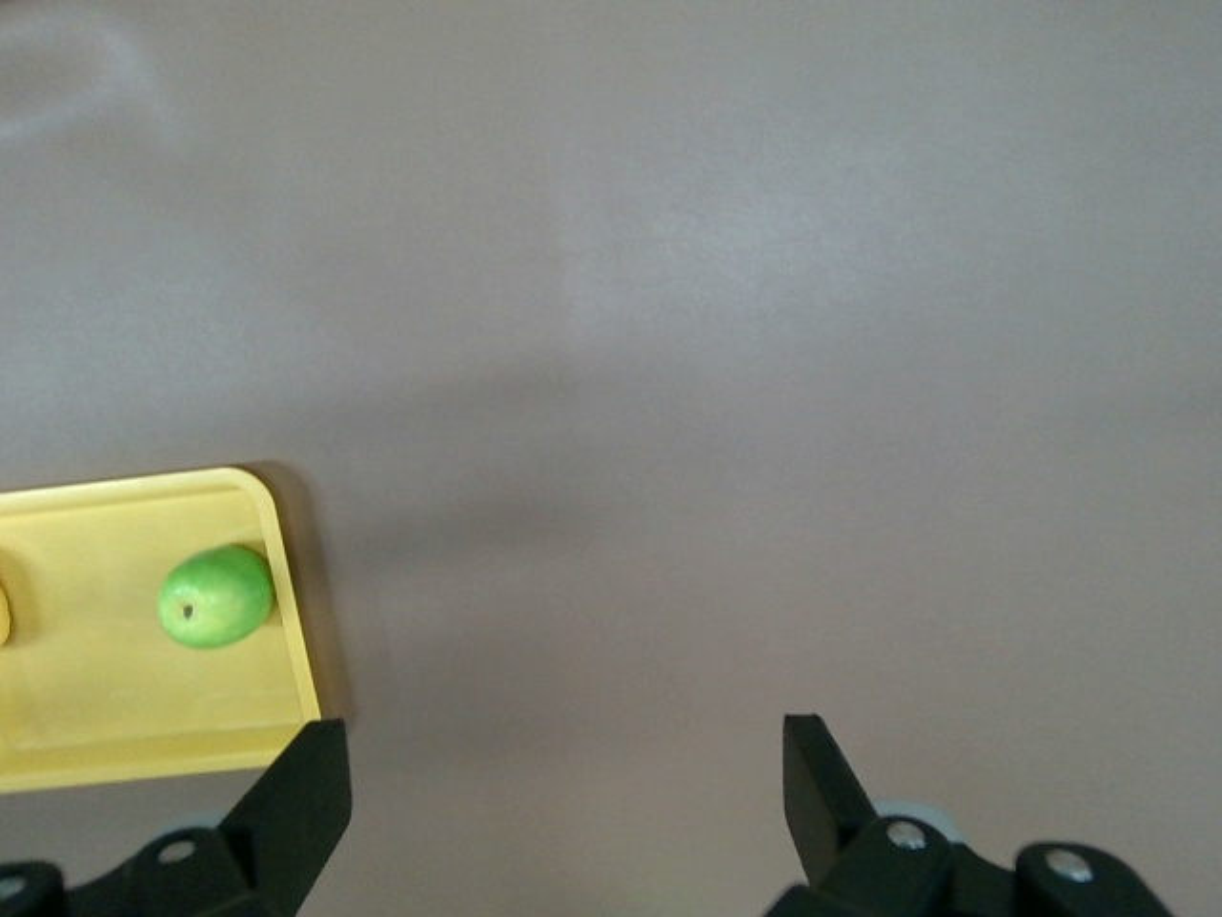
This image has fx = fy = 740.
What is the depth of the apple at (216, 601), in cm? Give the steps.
Physical size ≈ 7.4 cm
Edge pixels: (200, 553), (230, 642)
Apparent size = √((230 − 200)² + (642 − 553)²) = 94 px
Depth = focal length × physical size / apparent size = 740 × 7.4 / 94 = 58.3 cm
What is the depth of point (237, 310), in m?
0.59
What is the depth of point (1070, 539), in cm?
60.7
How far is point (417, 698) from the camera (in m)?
0.65
